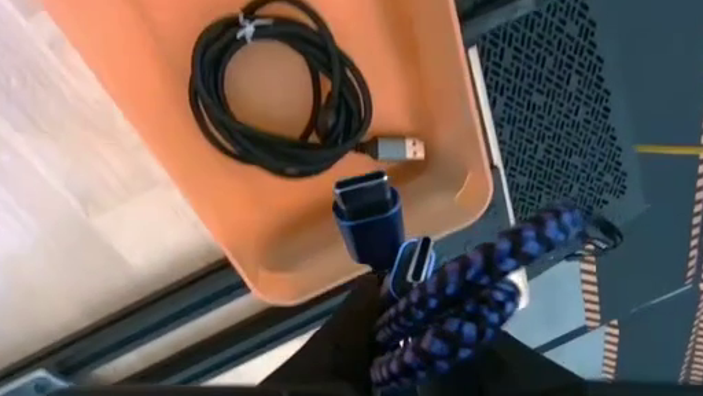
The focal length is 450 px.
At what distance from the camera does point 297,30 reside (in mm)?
192

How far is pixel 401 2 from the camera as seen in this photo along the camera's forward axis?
0.655 feet

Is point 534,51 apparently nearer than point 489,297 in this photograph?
No

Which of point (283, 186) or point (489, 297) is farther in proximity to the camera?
point (283, 186)

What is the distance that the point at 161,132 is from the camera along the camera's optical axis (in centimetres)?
17.8

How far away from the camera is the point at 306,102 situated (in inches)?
8.73

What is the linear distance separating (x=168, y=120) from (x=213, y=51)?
36 millimetres

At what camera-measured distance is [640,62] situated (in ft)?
2.718

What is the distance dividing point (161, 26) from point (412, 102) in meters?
0.121

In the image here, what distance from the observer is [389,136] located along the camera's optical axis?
23.3 cm

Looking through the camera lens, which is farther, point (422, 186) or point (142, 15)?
point (422, 186)

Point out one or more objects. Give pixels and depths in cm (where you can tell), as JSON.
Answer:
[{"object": "purple-blue braided cable", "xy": [467, 297]}, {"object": "black ring-coiled cable", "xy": [278, 84]}, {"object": "orange bin", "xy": [223, 194], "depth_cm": 22.5}]

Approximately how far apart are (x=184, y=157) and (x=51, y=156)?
0.077 m

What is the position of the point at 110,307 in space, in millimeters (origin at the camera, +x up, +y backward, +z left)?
(-68, -269, 149)

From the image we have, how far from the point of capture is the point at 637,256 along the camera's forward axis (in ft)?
4.153

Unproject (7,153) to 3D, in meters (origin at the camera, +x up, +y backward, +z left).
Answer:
(0.021, -0.210, 0.165)

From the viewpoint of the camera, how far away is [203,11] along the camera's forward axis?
195mm

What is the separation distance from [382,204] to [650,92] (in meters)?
0.971
